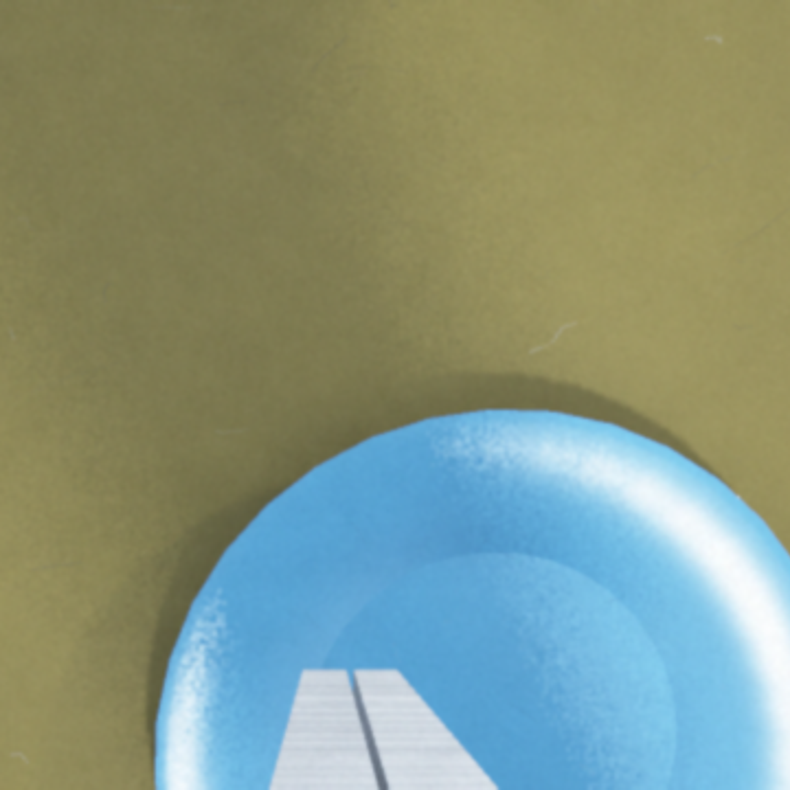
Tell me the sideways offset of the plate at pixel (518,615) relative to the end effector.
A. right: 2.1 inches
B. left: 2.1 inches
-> A. right: 2.1 inches
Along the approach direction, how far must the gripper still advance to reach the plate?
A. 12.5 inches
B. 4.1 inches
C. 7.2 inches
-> B. 4.1 inches
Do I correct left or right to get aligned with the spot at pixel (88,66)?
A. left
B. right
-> A. left
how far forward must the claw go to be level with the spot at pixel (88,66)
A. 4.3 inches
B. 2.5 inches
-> A. 4.3 inches
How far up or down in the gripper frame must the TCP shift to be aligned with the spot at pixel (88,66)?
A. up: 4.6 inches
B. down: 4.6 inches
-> A. up: 4.6 inches
